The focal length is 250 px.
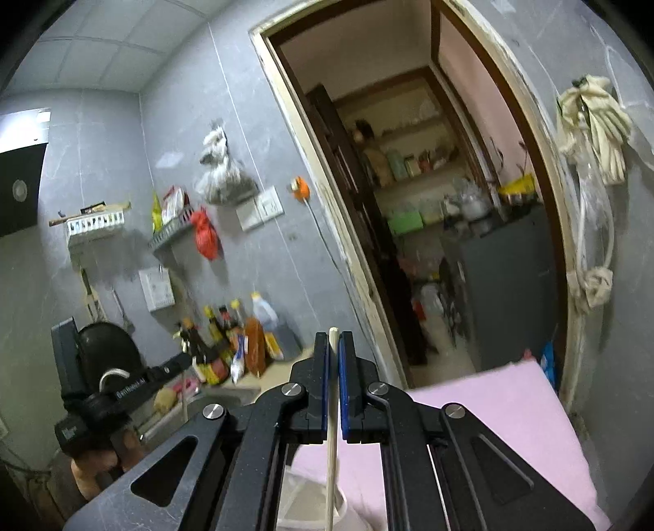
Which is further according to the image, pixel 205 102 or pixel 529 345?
pixel 529 345

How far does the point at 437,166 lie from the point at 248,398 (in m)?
1.89

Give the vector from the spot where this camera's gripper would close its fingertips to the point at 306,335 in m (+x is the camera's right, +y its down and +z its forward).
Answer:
(-0.080, 0.172, 0.731)

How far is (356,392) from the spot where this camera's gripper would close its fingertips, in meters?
0.05

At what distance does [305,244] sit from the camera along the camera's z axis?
76.6cm

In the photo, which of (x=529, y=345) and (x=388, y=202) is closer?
(x=529, y=345)

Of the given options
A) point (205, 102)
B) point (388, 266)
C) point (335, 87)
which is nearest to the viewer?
point (205, 102)

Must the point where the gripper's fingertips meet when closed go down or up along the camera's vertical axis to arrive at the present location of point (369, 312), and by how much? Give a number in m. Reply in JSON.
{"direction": "down", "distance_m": 0.078}

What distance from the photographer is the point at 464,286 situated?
3.498 feet

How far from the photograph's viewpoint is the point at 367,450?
1.128 feet

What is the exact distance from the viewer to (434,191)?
1780mm

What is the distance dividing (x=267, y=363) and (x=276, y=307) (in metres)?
0.21

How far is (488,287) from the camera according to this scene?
0.93 metres

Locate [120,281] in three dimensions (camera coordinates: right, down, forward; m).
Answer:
(-0.803, 0.022, 0.725)

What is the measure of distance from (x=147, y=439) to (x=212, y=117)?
1158mm

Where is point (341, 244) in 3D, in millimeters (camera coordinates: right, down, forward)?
(38, -91, 738)

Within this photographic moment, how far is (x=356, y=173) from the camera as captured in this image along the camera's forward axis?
4.700 ft

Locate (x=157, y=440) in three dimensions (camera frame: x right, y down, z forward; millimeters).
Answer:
(-566, 544, 546)

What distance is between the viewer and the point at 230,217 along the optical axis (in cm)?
82.5

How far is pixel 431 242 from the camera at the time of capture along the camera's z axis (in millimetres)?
1789

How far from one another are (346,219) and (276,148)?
1.045 ft

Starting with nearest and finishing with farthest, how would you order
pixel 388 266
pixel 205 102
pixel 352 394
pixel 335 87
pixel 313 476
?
1. pixel 352 394
2. pixel 313 476
3. pixel 205 102
4. pixel 388 266
5. pixel 335 87

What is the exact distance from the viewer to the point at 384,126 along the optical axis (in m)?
1.73

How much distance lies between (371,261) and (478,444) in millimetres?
781

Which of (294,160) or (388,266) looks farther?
(388,266)

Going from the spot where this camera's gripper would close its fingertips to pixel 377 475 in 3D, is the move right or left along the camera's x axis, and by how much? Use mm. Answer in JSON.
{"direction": "right", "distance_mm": 73}

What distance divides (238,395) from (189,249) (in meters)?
0.62
